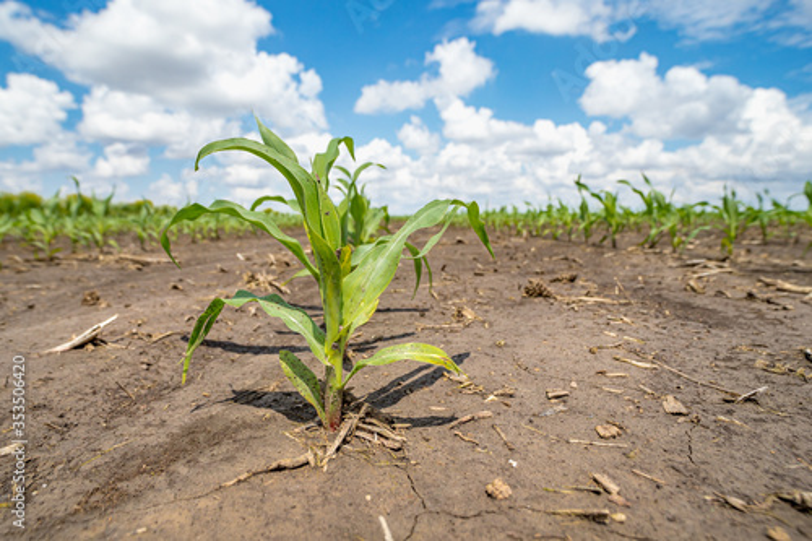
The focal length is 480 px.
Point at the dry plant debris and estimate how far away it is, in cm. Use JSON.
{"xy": [83, 337], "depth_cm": 60.9}
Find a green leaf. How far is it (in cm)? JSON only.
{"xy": [244, 216], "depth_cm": 40.0}
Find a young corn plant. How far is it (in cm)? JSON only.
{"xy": [327, 267], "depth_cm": 38.1}
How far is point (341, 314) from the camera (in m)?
0.408
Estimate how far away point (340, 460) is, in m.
0.380
